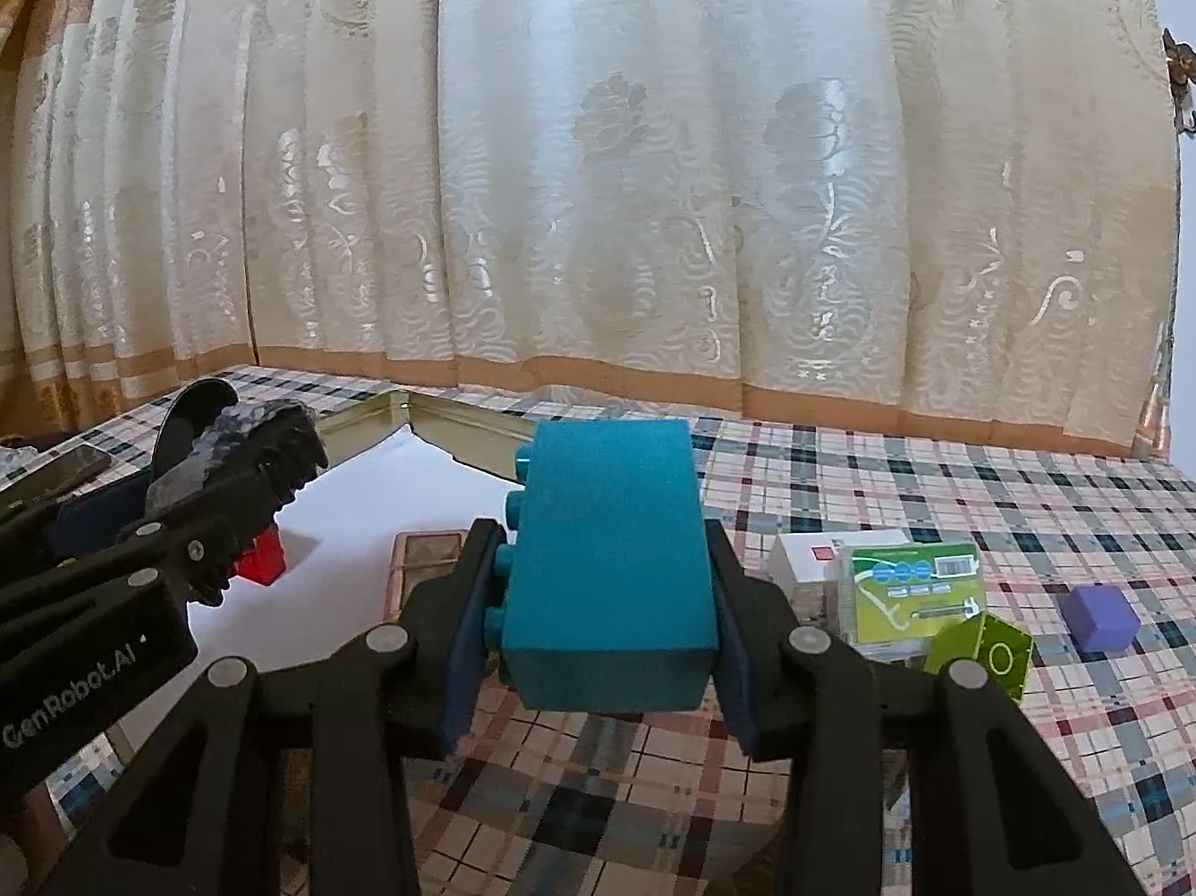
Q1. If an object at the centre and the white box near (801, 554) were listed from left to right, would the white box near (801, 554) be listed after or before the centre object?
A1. after

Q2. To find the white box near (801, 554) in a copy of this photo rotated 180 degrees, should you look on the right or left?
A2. left

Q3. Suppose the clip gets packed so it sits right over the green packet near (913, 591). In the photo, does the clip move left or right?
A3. right

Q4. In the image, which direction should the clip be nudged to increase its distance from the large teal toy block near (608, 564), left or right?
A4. left

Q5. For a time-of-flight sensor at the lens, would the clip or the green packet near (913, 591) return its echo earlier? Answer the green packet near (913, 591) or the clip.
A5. the clip

